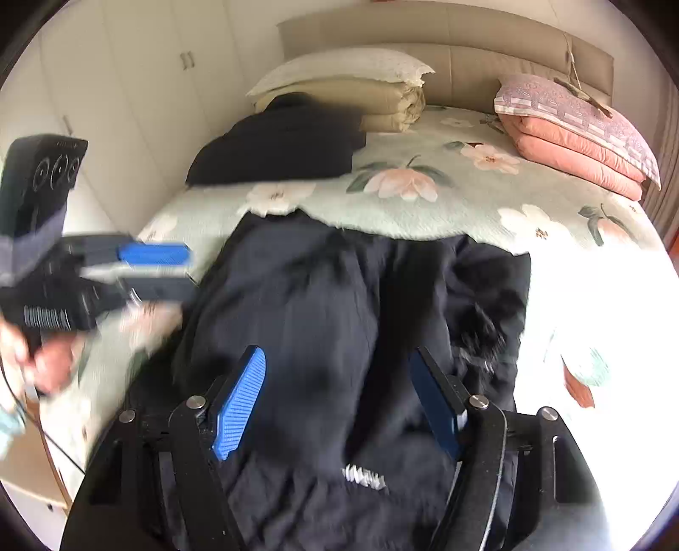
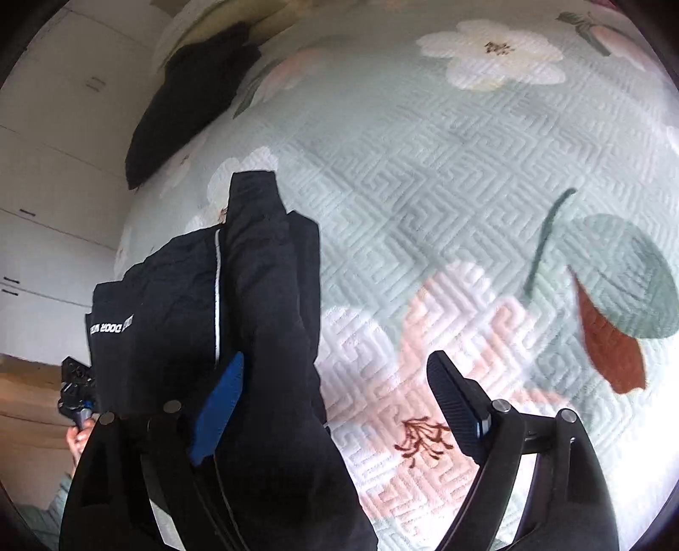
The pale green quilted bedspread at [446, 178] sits 6.6in from the camera.
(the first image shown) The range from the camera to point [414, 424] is 6.7in.
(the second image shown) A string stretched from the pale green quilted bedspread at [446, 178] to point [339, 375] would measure 6.2in.
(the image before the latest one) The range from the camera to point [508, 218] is 15.3in.
